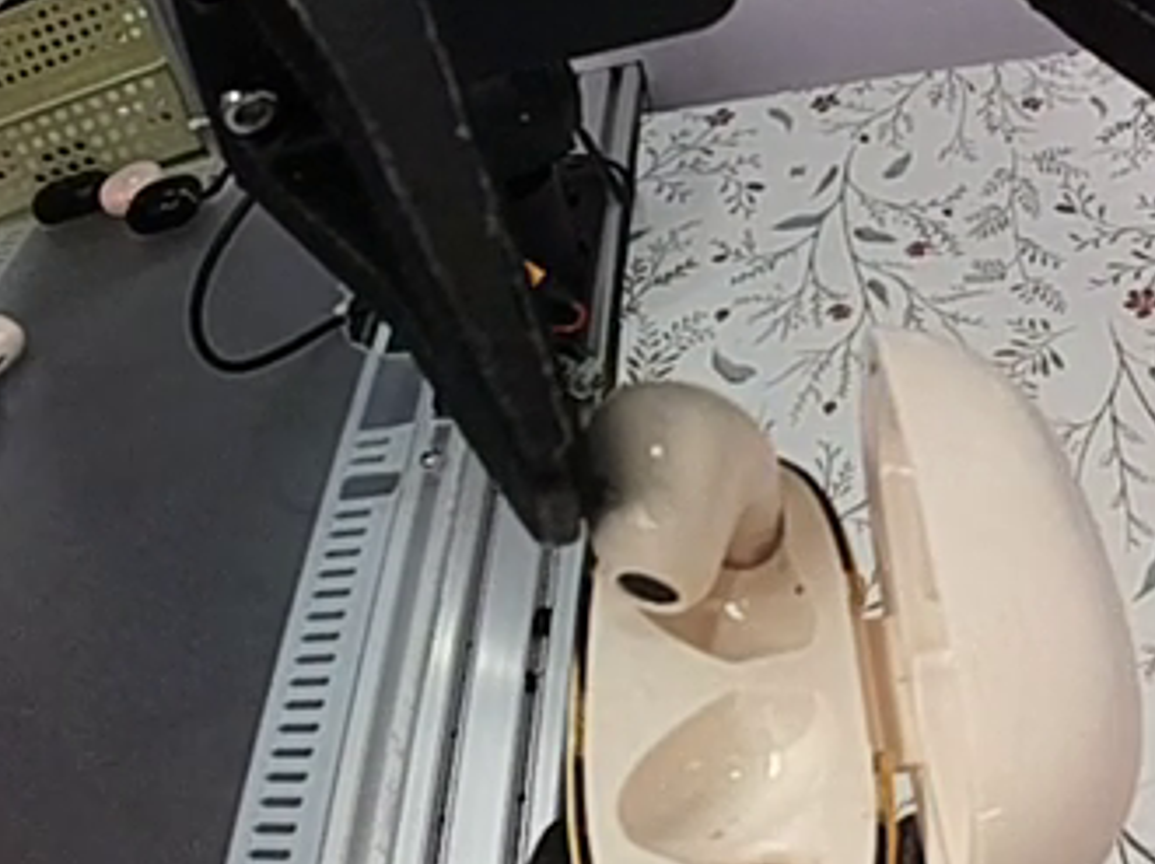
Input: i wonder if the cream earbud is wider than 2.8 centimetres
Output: no
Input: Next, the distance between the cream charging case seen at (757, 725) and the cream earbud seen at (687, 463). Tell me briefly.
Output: ~2.1 centimetres
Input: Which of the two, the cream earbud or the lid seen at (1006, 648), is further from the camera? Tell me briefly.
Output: Looks like the cream earbud.
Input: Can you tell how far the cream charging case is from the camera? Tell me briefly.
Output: Maybe 8.4 centimetres.
